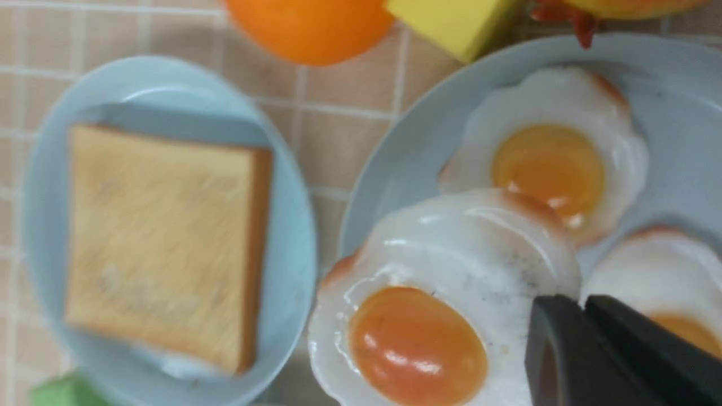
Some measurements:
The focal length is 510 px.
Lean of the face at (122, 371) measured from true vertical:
35 deg
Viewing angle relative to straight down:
24 deg
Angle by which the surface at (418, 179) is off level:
8 deg
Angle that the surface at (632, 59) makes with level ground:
50 deg
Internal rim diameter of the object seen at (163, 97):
7 inches
